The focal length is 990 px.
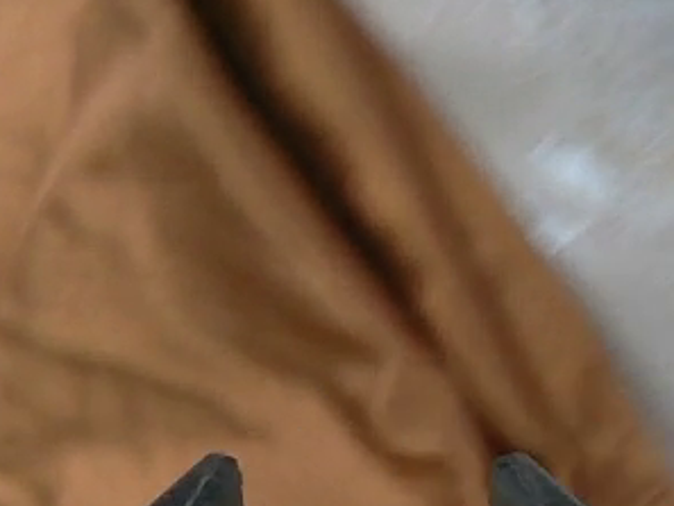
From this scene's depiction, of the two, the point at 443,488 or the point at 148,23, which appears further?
the point at 148,23

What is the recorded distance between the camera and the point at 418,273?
23.1 centimetres

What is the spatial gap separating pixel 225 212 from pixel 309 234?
0.93 inches

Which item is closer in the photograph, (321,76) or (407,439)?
(407,439)

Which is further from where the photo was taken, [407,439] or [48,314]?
[48,314]

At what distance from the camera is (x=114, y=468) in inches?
10.45

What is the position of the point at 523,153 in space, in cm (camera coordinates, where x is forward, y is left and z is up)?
(23.0, -4.3, 2.2)

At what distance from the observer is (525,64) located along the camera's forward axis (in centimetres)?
23.1

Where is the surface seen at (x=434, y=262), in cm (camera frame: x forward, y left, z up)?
(23.0, -2.3, -0.2)

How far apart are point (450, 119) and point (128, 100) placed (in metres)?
0.08

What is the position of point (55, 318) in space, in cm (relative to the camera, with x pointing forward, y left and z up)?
(26.9, 7.6, -1.8)

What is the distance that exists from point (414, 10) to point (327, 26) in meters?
0.02

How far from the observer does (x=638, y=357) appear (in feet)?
0.70

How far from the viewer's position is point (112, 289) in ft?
0.87

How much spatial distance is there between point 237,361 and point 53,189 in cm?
7.3

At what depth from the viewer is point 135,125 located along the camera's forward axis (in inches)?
10.02

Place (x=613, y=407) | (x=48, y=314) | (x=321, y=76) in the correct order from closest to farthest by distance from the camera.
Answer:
(x=613, y=407), (x=321, y=76), (x=48, y=314)

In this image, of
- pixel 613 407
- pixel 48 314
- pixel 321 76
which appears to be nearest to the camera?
pixel 613 407

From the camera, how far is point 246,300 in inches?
9.61

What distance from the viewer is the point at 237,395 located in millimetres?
248

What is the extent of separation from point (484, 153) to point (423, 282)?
0.03m

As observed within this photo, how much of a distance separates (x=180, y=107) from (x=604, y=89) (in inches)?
3.97

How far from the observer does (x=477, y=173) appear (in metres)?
0.23
